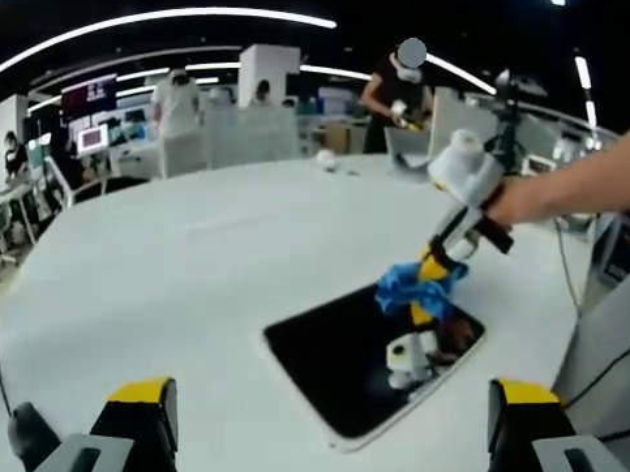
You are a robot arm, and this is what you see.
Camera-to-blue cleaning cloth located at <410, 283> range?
0.3m.

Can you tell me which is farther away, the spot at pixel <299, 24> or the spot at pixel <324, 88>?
The spot at pixel <324, 88>.

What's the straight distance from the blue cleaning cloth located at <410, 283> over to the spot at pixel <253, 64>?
5.9m.

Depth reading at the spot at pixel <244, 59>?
5.0m.

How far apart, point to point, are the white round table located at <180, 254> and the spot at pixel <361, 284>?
0.3m.

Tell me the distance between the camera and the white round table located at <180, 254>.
0.4m.

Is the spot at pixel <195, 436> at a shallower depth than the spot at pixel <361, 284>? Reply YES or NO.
YES.

